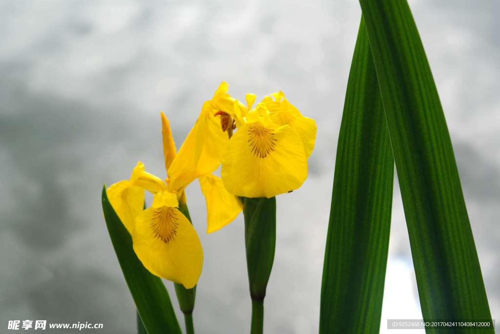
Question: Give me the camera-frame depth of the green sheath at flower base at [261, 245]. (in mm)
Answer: around 210 mm

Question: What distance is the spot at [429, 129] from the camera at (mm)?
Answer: around 186 mm

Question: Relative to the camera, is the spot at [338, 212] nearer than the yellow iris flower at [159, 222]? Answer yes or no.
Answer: no

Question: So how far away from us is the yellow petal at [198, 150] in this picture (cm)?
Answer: around 21.9 cm

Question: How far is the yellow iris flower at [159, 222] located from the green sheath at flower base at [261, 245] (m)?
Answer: around 0.056 m

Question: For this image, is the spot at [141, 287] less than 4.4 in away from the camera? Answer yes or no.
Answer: no

